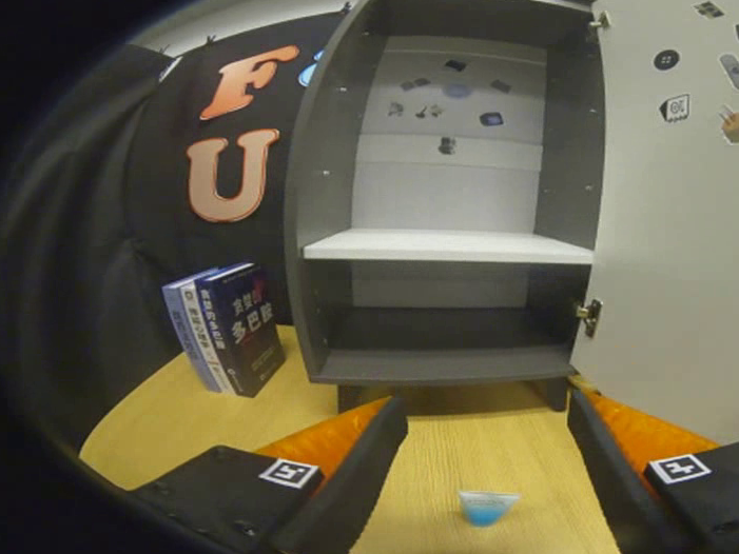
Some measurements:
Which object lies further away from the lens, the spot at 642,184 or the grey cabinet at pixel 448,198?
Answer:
grey cabinet at pixel 448,198
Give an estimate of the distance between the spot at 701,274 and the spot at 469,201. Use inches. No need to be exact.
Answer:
19
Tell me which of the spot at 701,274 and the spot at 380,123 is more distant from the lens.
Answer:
spot at 380,123
